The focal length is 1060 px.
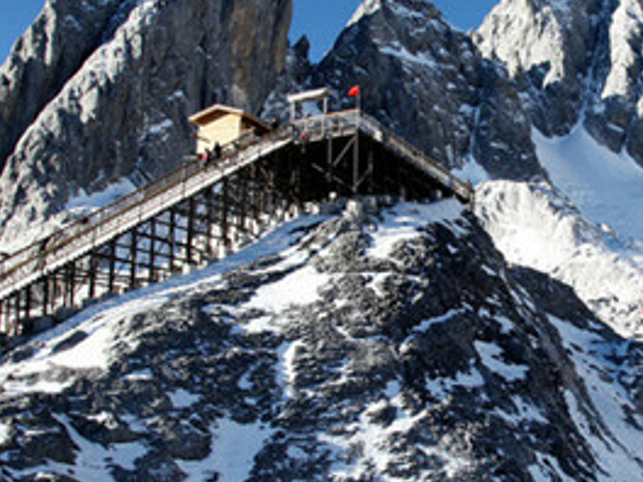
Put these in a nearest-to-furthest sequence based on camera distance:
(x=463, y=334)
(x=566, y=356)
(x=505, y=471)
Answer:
1. (x=505, y=471)
2. (x=463, y=334)
3. (x=566, y=356)

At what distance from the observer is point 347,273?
41183mm

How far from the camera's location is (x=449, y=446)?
3408 centimetres

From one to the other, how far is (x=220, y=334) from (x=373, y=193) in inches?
549

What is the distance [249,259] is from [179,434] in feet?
35.9

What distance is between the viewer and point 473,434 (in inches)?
1359

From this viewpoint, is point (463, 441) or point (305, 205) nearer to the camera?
point (463, 441)

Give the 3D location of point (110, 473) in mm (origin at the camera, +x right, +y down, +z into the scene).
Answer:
(-6094, 6910, 32995)

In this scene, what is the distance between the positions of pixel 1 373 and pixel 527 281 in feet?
106

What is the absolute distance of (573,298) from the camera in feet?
210

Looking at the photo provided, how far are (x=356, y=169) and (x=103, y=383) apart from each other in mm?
16184

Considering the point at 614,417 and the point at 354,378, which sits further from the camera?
the point at 614,417

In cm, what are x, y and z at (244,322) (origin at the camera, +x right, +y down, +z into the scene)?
(-267, 299, 3963)

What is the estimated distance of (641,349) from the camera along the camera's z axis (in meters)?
55.4

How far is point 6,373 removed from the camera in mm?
36759

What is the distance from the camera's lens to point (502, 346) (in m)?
40.3

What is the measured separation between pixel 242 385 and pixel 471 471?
28.5ft

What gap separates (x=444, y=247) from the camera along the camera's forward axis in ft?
142

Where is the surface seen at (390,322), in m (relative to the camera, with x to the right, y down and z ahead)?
(2.56, 2.98, 38.60)

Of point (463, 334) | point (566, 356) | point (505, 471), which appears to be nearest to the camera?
point (505, 471)

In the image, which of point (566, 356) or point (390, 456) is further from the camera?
point (566, 356)

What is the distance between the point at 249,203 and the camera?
50.6 meters

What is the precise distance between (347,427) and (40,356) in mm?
10804
